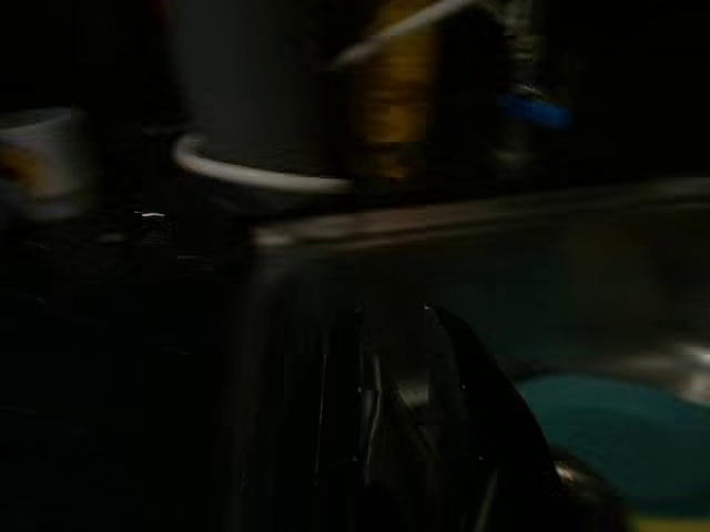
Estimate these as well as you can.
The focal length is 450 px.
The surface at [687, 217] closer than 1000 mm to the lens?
Yes
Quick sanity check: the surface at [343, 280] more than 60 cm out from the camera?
No
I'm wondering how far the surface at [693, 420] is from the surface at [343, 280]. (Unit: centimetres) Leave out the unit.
32.5
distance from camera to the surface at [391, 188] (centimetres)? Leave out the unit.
40.3
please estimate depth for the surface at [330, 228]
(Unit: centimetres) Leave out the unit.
37.8
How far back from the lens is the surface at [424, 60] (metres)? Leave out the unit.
0.397
